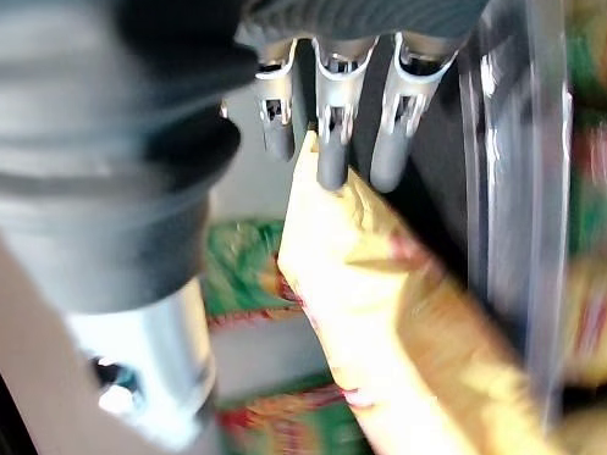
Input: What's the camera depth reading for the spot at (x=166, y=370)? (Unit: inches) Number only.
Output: 3.0
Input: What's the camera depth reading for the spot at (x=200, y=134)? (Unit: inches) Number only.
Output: 2.4
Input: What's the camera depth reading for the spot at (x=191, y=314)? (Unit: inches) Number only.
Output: 3.0
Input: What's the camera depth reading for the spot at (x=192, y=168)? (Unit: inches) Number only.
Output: 2.4
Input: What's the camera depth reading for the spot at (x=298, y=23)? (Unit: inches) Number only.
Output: 3.0
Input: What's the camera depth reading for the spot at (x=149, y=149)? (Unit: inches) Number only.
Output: 2.1
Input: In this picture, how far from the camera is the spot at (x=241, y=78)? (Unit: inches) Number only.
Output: 2.5
